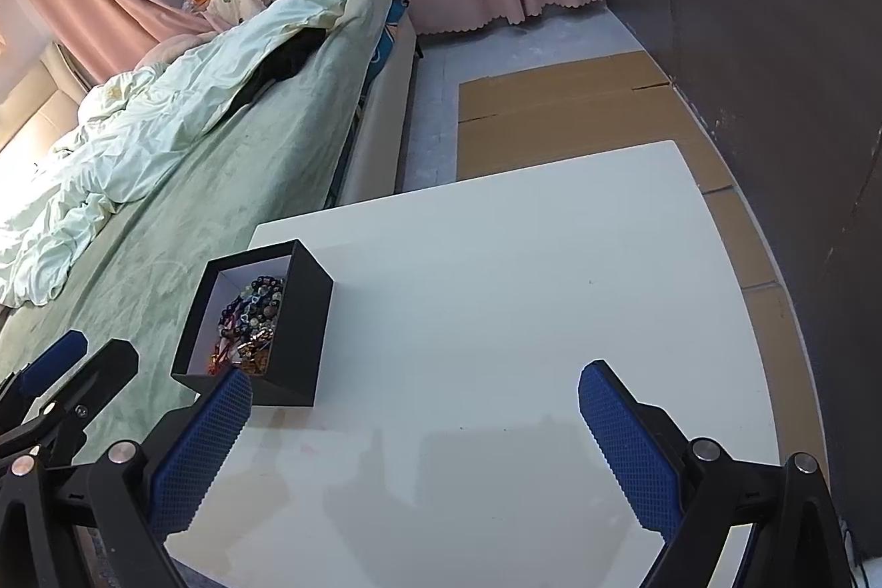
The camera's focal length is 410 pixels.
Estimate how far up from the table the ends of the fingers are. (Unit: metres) 0.133
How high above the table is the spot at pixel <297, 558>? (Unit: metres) 0.000
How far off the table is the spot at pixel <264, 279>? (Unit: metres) 0.037
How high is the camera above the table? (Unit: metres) 0.247
